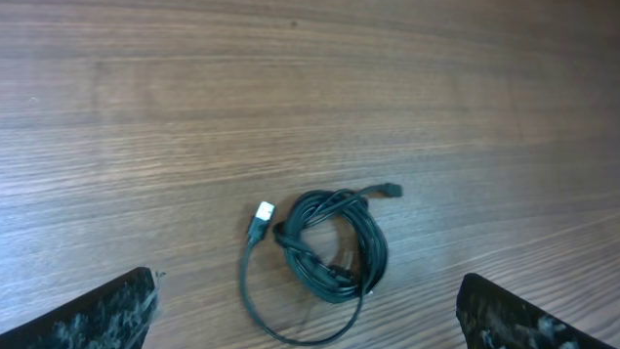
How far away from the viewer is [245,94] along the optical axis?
0.916 ft

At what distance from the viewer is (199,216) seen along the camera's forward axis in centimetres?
24.2

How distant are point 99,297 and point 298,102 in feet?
0.813

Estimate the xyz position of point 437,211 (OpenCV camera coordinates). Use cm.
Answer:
(13.5, 3.9, 33.4)

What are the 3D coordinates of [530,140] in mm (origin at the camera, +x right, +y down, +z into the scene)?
(299, -46, 424)

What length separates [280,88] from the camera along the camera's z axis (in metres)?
0.294

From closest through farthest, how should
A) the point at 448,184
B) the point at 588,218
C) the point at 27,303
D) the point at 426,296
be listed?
1. the point at 27,303
2. the point at 426,296
3. the point at 448,184
4. the point at 588,218

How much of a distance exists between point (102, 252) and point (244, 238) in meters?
0.097

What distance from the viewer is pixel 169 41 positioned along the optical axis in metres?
0.263

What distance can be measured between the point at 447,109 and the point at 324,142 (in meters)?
0.174

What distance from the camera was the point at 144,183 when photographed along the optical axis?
0.232m

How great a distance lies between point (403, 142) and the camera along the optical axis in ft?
1.102

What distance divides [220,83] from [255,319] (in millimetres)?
194

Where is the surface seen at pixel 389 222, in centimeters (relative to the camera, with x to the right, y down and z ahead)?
(7.7, 4.6, 30.7)

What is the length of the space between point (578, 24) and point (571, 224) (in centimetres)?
37.2

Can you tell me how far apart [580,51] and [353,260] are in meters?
0.563

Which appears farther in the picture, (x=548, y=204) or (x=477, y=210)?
(x=548, y=204)

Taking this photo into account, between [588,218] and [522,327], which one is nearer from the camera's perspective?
[522,327]

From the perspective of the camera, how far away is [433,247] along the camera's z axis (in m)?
0.321

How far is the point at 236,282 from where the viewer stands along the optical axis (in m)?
0.242

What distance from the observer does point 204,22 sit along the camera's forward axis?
0.915 ft

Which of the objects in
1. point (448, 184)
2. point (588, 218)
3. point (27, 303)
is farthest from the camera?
point (588, 218)

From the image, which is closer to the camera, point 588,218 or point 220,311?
point 220,311
